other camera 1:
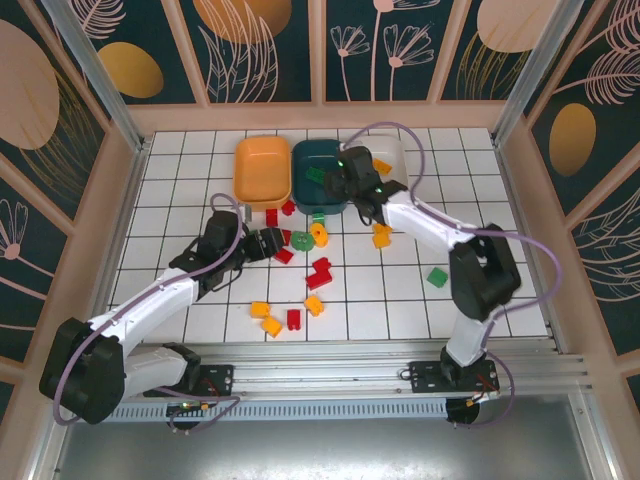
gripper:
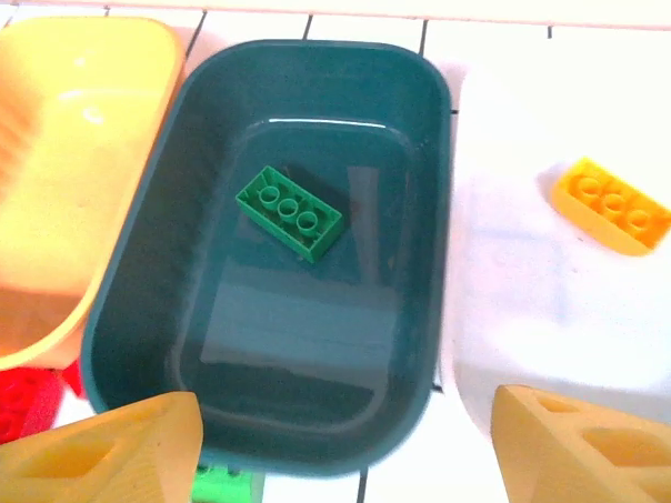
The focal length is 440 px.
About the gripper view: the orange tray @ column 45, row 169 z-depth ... 33.4 cm.
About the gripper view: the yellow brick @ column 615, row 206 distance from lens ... 25.8 cm.
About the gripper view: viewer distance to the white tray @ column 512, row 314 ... 25.5 cm.
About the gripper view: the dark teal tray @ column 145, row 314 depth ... 24.4 cm.
